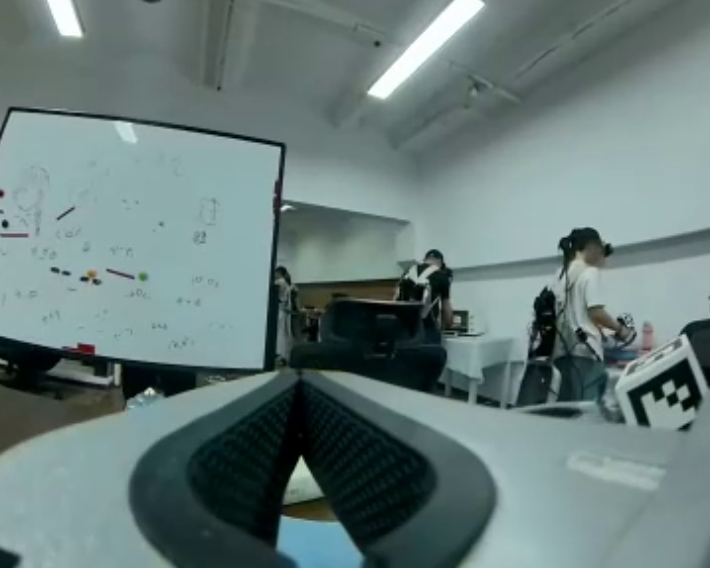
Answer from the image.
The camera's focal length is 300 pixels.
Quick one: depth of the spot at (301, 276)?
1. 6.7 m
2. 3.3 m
1
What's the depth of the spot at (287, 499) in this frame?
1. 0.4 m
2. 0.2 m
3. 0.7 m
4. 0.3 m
1
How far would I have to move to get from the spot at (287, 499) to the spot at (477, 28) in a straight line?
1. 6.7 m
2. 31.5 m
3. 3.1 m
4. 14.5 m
3
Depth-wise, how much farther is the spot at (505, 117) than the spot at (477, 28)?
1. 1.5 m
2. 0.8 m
2
